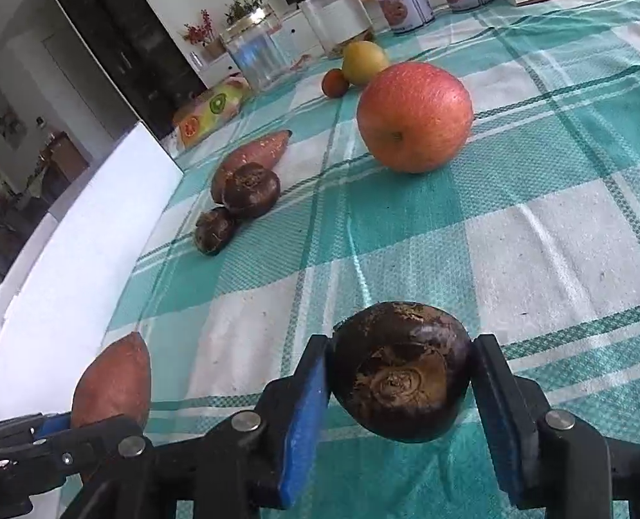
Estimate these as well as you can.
(1) Let me know the depth of point <113, 15>. No need to be exact.
Solution: 100 inches
(2) Point <161, 468>: less than 2 inches from camera? Write 1 for yes and 0 for no.
Solution: 0
(3) Let me check the distance from point <161, 468> to point <150, 185>. No need to be exact.
Solution: 18 inches
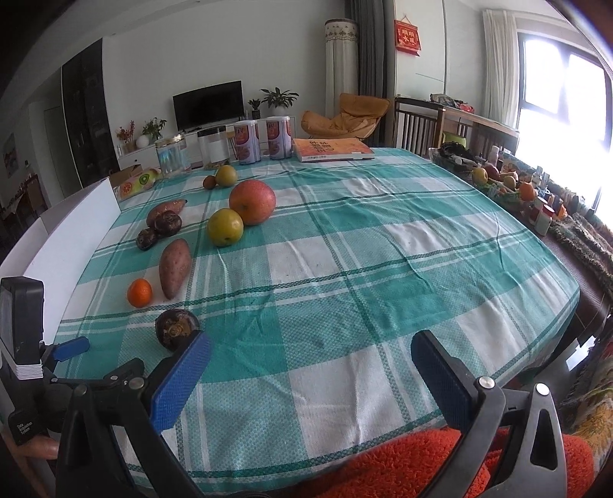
(4) Let me know the depth of point <228, 94>. No need to be exact.
Solution: 85 inches
(5) Point <122, 206>: less than 40 inches from camera? Write 1 for yes and 0 for no.
Solution: 1
(6) Let me check the distance from point <211, 406> to point <338, 370>. No need to be exact.
Solution: 4 inches
